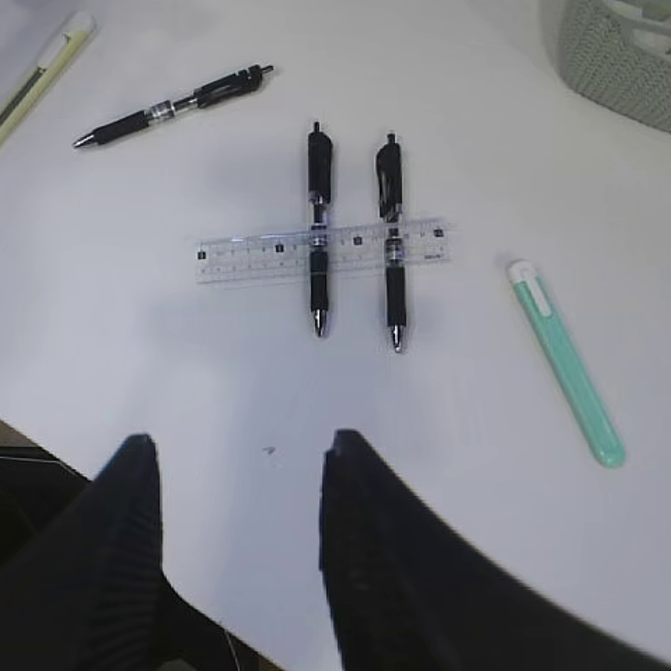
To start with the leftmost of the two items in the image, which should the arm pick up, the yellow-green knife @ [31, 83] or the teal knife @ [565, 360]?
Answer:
The yellow-green knife.
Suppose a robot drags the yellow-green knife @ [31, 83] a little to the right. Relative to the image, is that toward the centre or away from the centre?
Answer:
Toward the centre.
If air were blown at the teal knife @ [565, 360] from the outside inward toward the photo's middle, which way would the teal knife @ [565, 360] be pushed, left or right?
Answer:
Left.
